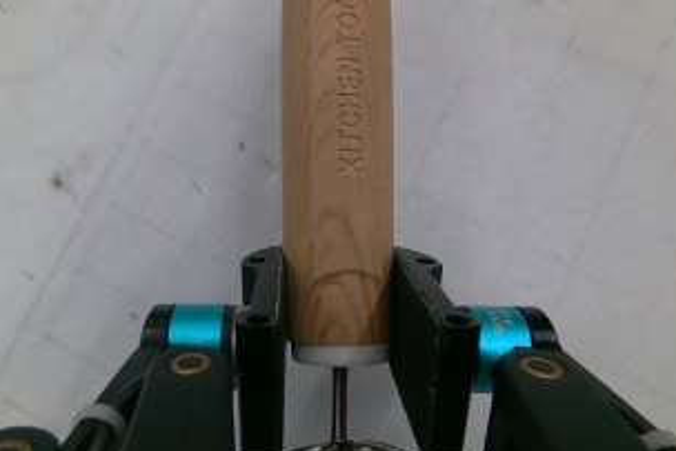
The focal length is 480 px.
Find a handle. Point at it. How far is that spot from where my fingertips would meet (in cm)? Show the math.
Where the fingertips would meet: at (332, 298), depth ≈ 11.4 cm
Handle: at (334, 29), depth ≈ 8.8 cm
Ahead = object depth - fingertip depth = 8.8 - 11.4 = -2.6 cm
Right of the fingertips ≈ -0.2 cm
Down from the fingertips ≈ -5.1 cm
Total distance = √(ahead² + right² + down²) = √((-2.6)² + (-0.2)² + (-5.1)²) = 5.7 cm
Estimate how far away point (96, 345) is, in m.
0.13
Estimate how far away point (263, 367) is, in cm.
7.6
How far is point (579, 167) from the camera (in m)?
0.13
